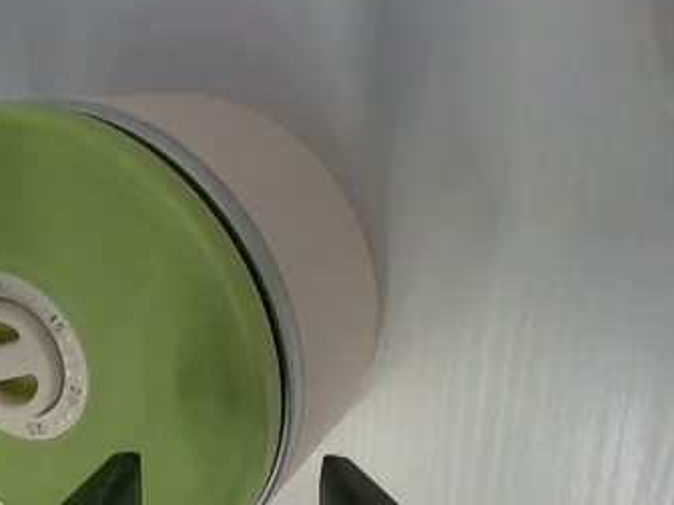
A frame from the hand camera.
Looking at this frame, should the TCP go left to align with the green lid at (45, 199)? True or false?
true

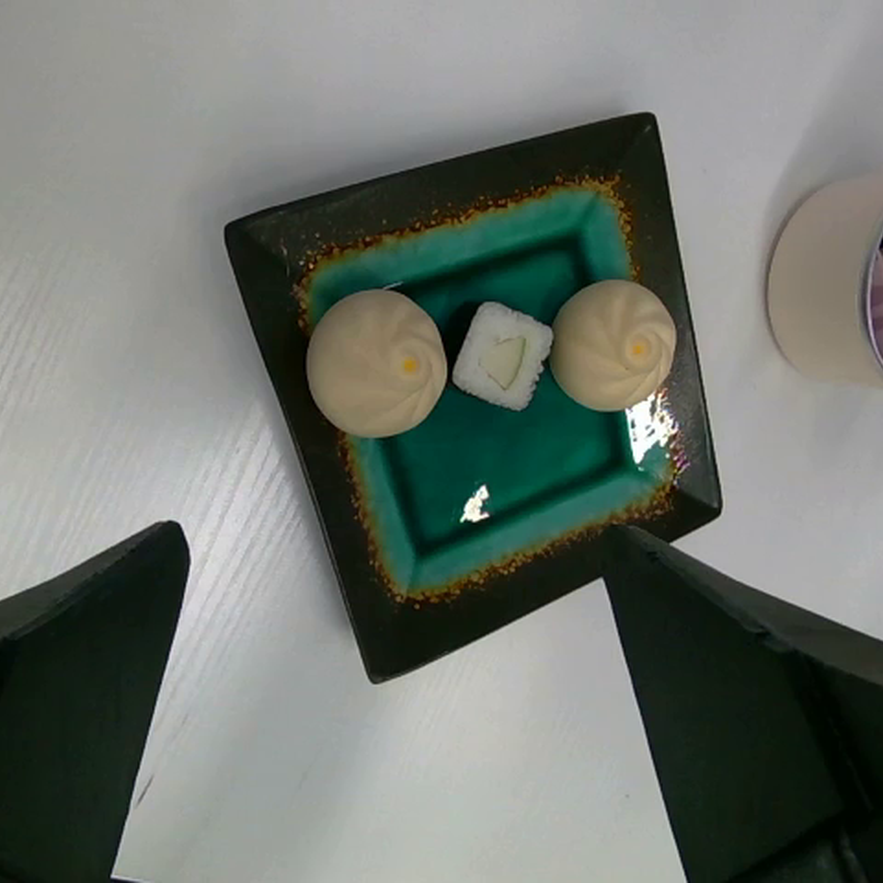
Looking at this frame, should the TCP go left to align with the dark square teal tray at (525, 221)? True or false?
false

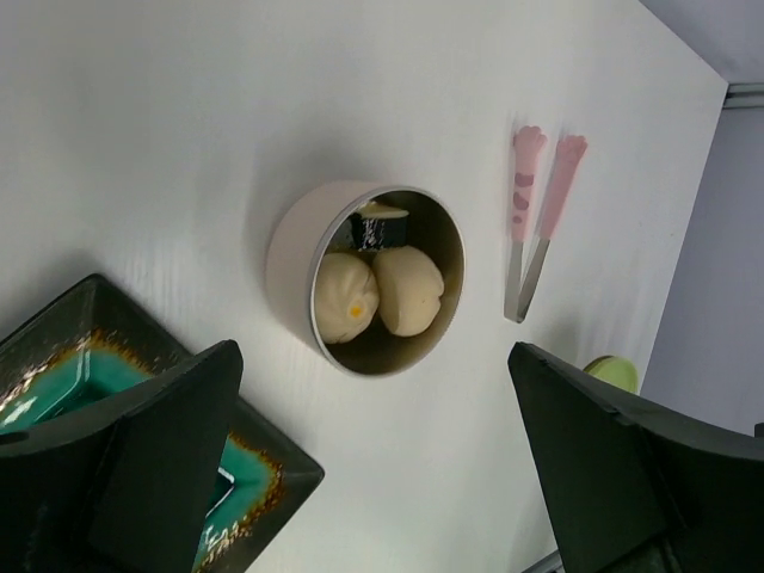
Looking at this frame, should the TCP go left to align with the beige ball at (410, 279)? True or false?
false

